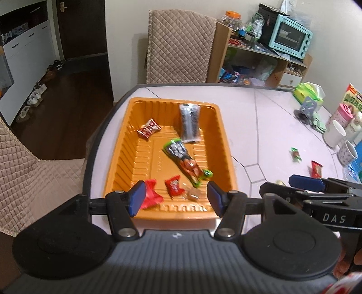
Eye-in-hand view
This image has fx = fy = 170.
The orange tray at (222,138) sits 34 cm from the camera.
The point at (89,51) sits 224 cm from the camera.
With the red packet at (149,128) set to zero depth, the white table at (260,117) sits at 11 cm.
The offset in depth of the point at (119,65) relative to the long green-and-orange packet at (184,161) is 91 cm.
